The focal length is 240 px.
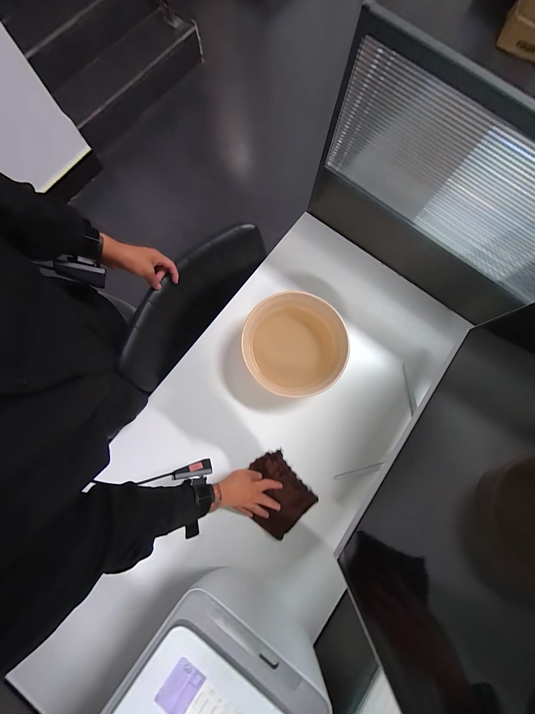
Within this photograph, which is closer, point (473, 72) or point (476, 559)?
point (473, 72)

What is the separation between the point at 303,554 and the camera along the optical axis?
512 millimetres

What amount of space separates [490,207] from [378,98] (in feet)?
0.892

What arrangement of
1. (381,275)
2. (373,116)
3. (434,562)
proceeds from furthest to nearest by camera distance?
(381,275), (434,562), (373,116)

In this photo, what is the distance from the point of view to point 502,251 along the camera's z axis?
46.4 centimetres

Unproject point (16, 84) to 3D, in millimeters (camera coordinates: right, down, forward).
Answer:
(-1143, -1239, 1084)

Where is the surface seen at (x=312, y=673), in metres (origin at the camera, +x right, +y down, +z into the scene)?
(0.071, 0.506, 0.381)

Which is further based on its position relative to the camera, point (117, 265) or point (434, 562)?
point (434, 562)

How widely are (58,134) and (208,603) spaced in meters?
2.062

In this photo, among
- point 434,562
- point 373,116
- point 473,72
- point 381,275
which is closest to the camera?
point 473,72

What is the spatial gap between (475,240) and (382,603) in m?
0.752

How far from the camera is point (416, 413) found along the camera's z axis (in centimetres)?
52.0

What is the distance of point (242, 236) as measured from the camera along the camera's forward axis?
0.591m

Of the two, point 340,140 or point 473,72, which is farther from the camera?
point 340,140

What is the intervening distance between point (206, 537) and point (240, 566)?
9.5 centimetres

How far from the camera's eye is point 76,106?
1.358 meters

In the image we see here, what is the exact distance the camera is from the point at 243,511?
51.5 cm

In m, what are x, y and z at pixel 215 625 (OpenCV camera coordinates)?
(-0.080, 0.414, 0.368)

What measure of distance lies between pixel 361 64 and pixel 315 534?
2.802 ft

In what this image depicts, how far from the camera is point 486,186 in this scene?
411mm

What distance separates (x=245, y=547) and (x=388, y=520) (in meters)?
0.324

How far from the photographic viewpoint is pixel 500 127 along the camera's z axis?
0.339 m

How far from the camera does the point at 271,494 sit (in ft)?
1.729
